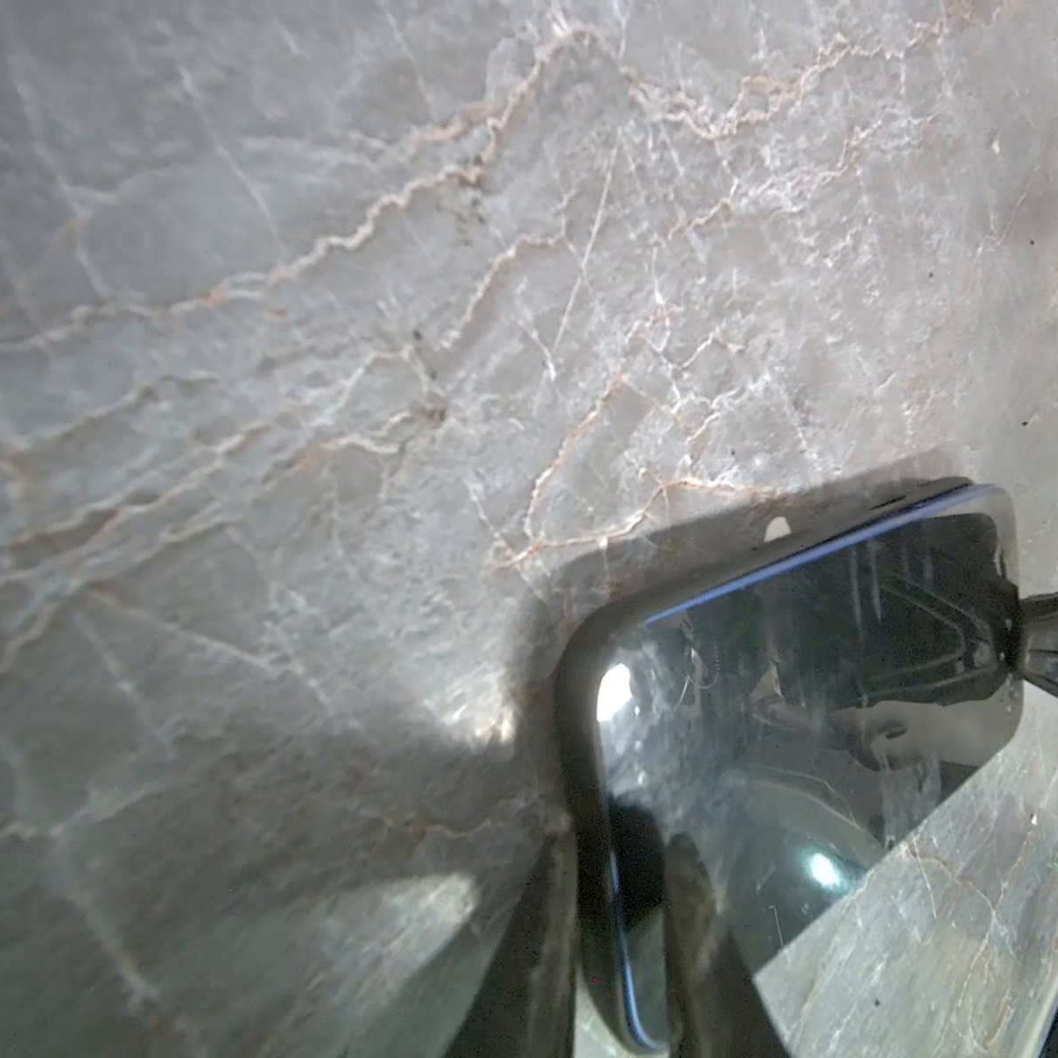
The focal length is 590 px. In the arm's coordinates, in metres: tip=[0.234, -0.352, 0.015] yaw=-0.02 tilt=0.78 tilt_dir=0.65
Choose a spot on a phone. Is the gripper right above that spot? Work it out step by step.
Phone: at (780, 699)
Spot straight below the gripper: (610, 864)
Error right in the image ≈ 0.038 m
Error up in the image ≈ 0.019 m
Image right, in the arm's axes = (cos(yaw), sin(yaw)) = (cos(-0.02), sin(-0.02)) = (1.000, -0.020)
Image up, in the arm's axes = (-sin(yaw), cos(yaw)) = (0.020, 1.000)
Move = error right × image right + error up × image up = 0.038 × (1.000, -0.020) + 0.019 × (0.020, 1.000) = (0.038, 0.018) m
Target = tip + move = (0.234, -0.352) + (0.038, 0.018) = (0.272, -0.334) m
Distance to move = √(0.038² + 0.018²) = 0.042 m
Lined up (within 0.02 m)? 0.042 ≥ 0.02, so no
